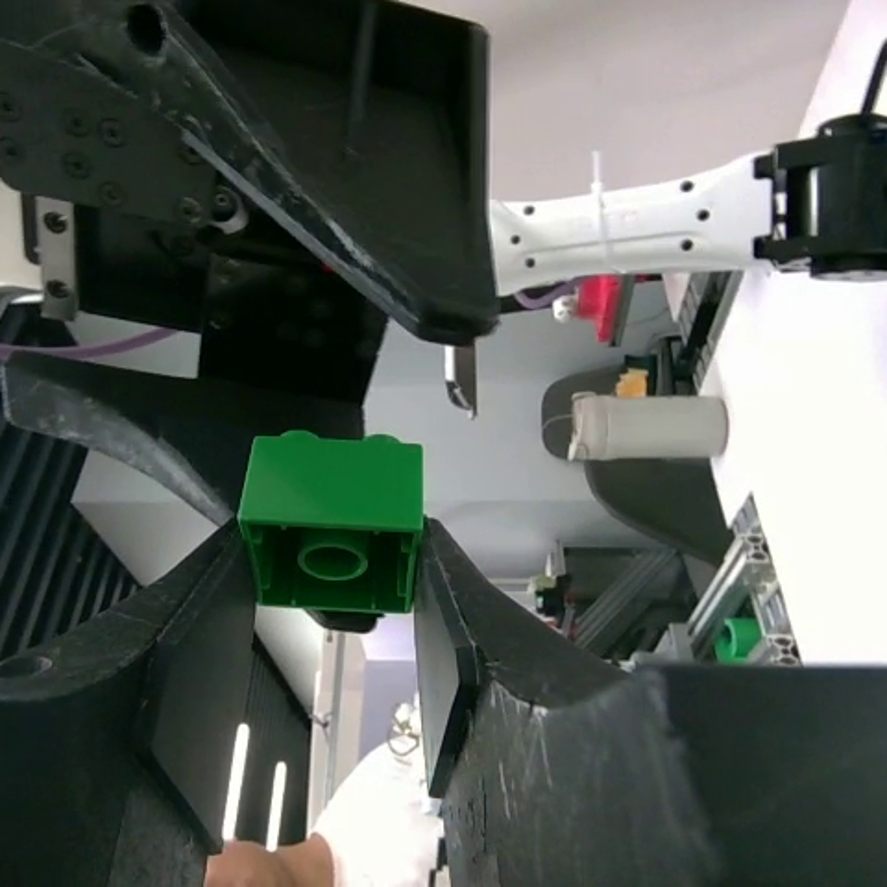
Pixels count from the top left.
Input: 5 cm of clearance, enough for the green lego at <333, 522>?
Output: Yes.
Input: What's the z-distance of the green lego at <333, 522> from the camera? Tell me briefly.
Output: Roughly 12.0 cm.
